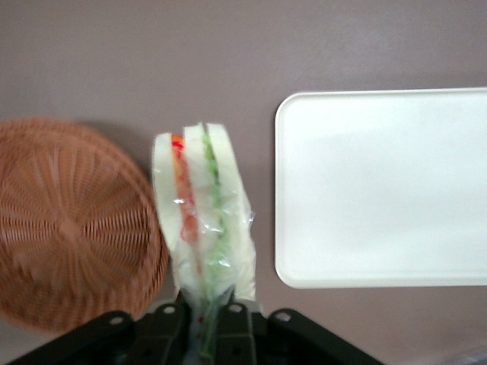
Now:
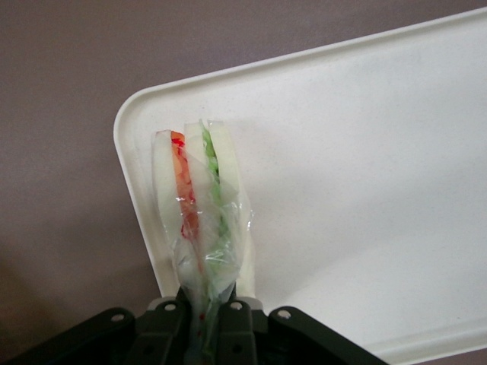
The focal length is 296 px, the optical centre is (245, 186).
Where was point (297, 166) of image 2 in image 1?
[373, 154]
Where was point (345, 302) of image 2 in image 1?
[379, 242]
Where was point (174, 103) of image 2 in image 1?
[314, 101]
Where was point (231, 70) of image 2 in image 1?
[353, 90]
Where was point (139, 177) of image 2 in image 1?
[281, 141]
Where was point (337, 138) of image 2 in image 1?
[402, 143]
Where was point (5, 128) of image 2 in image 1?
[211, 95]
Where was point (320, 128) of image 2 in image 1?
[394, 134]
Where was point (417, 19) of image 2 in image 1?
[468, 82]
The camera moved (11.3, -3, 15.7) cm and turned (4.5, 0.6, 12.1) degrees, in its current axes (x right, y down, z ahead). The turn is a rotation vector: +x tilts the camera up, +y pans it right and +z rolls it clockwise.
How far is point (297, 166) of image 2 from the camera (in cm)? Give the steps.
Same point in image 1: (373, 154)
Lens distortion: small
With the camera's turn undone = (373, 154) rotated by (-4.5, -0.6, -12.1) degrees = (361, 152)
Parallax in x = 361 - 297 = 64 px
Pixels from centre = 361 - 245 = 116 px
Depth = (focal length * move right - pixels from centre * move ahead) / parallax = (296 * 11.3 - 116 * 15.7) / 64 = (3344.8 - 1821.2) / 64 = 1523.6 / 64 = 23.8 cm
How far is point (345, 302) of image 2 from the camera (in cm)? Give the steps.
Same point in image 1: (379, 242)
Lens distortion: small
With the camera's turn undone = (379, 242) rotated by (-4.5, -0.6, -12.1) degrees = (388, 236)
Parallax in y = 236 - 302 = -66 px
Pixels from centre = 236 - 186 = 50 px
Depth = (focal length * move down - pixels from centre * move ahead) / parallax = (296 * (-3) - 50 * 15.7) / (-66) = (-888 - 785) / (-66) = -1673 / (-66) = 25.3 cm
